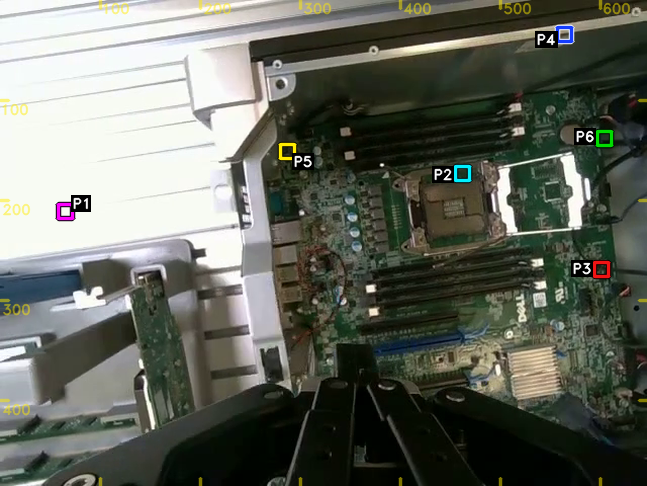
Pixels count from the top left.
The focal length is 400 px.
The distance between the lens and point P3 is three hundred fifty-eight millimetres.
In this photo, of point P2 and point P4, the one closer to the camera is point P4.
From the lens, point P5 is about three hundred fifty-four millimetres away.
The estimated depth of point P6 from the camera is three hundred fifty-four millimetres.
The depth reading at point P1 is three hundred seventy-nine millimetres.
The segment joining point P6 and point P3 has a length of one hundred nineteen millimetres.
